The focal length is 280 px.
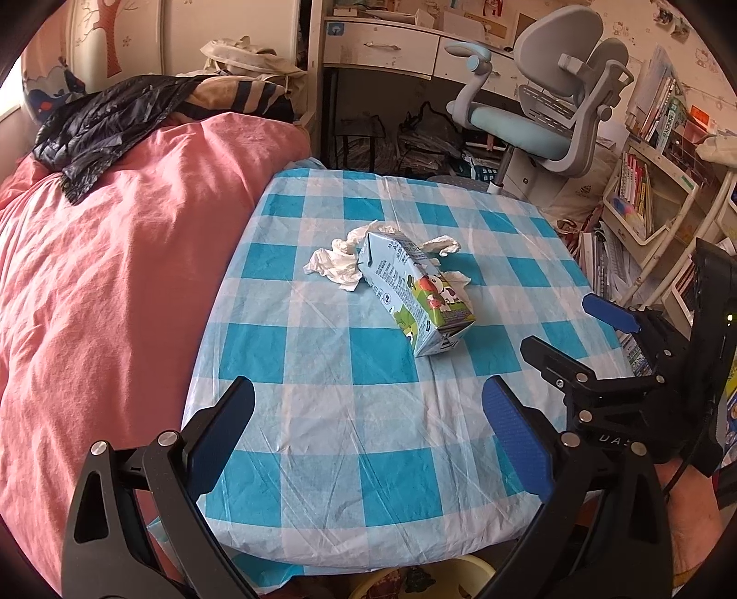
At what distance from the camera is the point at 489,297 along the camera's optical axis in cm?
30.7

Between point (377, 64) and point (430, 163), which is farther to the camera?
point (430, 163)

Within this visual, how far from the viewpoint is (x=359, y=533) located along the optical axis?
0.143 m

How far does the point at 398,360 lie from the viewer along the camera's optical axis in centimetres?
24.3

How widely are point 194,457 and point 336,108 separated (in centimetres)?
171.2

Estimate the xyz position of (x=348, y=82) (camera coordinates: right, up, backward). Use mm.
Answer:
(-103, 1188, -1221)

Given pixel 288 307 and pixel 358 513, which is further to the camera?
pixel 288 307

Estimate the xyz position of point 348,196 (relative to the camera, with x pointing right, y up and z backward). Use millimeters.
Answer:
(-27, 155, -405)

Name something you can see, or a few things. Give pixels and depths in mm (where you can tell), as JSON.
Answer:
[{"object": "black plastic bag", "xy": [102, 125]}, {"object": "pink quilt", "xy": [115, 277]}, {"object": "carton", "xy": [417, 295], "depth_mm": 229}]

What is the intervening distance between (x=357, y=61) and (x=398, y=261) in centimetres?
99.2

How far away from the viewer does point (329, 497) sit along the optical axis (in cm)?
15.9

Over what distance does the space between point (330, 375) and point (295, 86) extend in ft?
3.143

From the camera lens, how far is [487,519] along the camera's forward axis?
0.150 metres

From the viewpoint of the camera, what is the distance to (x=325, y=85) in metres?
0.928

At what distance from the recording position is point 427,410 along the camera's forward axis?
0.213 m

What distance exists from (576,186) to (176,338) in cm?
111.7

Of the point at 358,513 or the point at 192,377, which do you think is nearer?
the point at 358,513

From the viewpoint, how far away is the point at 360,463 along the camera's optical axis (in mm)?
180
